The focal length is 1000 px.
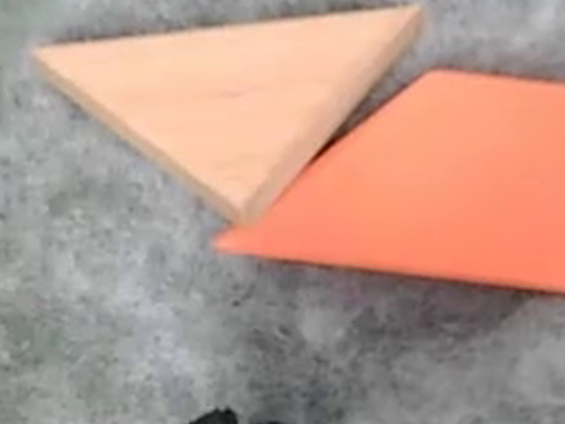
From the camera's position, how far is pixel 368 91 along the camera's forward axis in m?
0.127

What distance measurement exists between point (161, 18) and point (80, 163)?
0.022m

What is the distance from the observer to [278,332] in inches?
5.26

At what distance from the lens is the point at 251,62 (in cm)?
12.2

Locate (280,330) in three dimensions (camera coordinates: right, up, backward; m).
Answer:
(0.000, -0.016, -0.134)

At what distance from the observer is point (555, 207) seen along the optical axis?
4.93 inches

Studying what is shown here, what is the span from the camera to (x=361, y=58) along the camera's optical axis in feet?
0.405

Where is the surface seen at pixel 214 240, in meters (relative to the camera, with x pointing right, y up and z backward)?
(-0.009, -0.004, -0.129)

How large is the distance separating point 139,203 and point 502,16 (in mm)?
53

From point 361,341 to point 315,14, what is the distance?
4.3 centimetres

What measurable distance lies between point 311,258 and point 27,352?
1.61 inches

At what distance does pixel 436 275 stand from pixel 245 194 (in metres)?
0.028

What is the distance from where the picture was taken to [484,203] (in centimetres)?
12.5

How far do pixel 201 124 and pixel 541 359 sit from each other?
0.055 meters

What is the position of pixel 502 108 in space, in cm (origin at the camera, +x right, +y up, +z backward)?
(2.7, 1.3, -12.4)

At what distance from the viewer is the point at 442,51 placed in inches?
5.13

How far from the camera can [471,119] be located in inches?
4.90

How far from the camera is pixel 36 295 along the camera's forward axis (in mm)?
133
